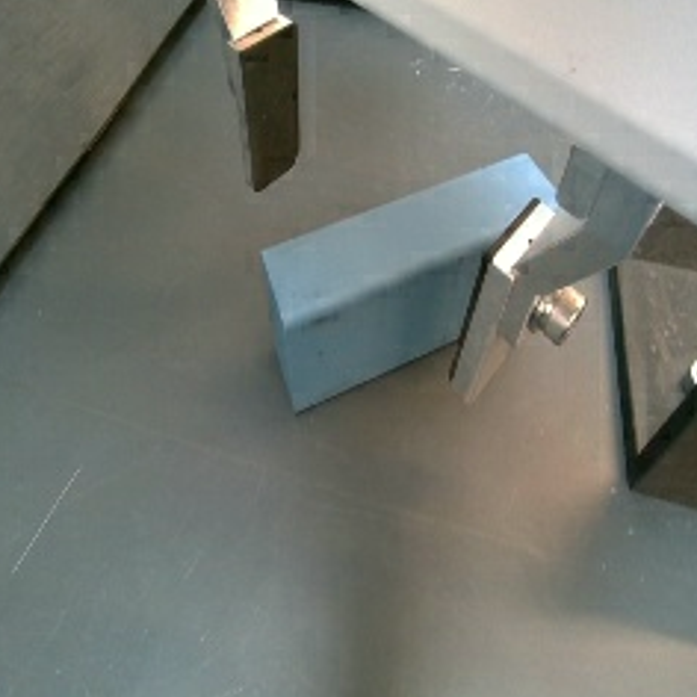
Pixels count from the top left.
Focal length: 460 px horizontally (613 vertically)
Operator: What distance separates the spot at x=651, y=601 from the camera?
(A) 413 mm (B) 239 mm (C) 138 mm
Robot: (C)
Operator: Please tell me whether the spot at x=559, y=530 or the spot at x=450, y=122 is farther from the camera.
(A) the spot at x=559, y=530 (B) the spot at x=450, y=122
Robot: (B)
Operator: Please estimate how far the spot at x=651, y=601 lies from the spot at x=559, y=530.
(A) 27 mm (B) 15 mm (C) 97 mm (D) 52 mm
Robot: (A)
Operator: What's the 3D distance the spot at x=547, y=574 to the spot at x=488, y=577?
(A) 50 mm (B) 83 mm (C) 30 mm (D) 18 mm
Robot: (D)
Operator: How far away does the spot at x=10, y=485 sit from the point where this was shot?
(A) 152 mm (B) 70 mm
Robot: (A)
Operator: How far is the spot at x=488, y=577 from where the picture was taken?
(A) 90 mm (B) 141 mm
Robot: (B)
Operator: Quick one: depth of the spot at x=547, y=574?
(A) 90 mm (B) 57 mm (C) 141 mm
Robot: (C)
